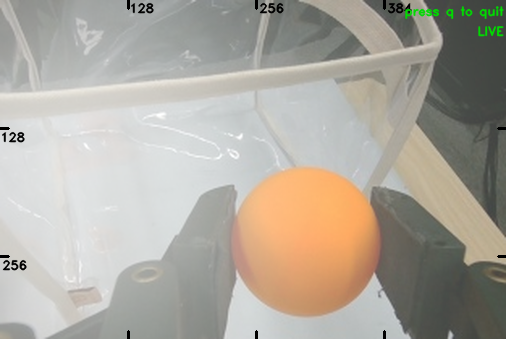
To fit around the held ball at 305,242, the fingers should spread 40 mm.
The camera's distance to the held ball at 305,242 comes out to 85 mm.
